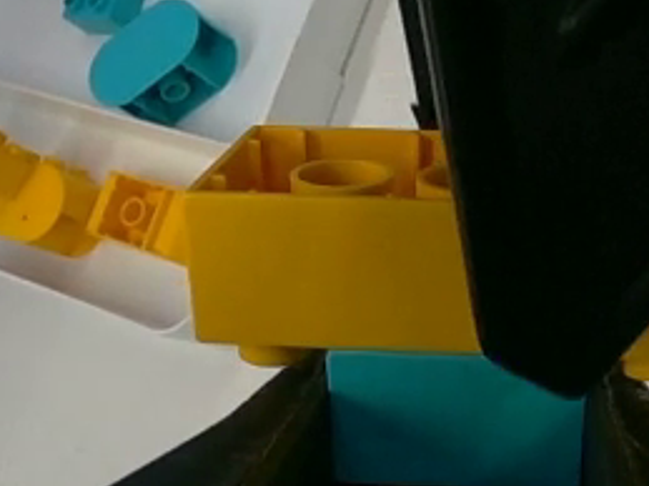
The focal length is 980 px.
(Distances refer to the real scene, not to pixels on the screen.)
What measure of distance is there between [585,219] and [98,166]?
0.446 m

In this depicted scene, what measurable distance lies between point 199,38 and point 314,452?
36.3cm

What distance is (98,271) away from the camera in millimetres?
491

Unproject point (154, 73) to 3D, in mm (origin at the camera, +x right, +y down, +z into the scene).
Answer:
(-75, -76, 461)

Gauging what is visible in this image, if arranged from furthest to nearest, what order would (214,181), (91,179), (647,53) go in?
1. (91,179)
2. (214,181)
3. (647,53)

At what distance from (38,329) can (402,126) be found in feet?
0.687

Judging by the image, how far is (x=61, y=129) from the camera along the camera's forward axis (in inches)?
20.71

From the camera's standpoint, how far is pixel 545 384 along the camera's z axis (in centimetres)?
9.2

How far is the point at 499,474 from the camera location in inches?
4.76

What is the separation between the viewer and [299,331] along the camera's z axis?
0.387ft

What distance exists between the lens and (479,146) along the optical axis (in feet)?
0.262

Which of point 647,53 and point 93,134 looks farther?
point 93,134

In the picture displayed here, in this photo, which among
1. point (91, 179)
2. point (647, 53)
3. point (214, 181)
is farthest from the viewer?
point (91, 179)

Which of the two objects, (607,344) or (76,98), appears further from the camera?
(76,98)

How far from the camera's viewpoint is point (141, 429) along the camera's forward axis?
45.9 centimetres

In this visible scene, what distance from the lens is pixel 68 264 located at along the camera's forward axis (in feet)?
1.646

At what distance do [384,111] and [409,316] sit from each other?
330mm

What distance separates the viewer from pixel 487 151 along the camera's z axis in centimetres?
8.0

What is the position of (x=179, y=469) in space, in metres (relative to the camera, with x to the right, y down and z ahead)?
(-0.014, 0.022, 0.099)

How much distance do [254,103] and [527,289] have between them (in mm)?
392

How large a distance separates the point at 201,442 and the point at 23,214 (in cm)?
39.6

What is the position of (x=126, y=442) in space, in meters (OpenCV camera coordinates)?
(-0.088, 0.090, 0.462)
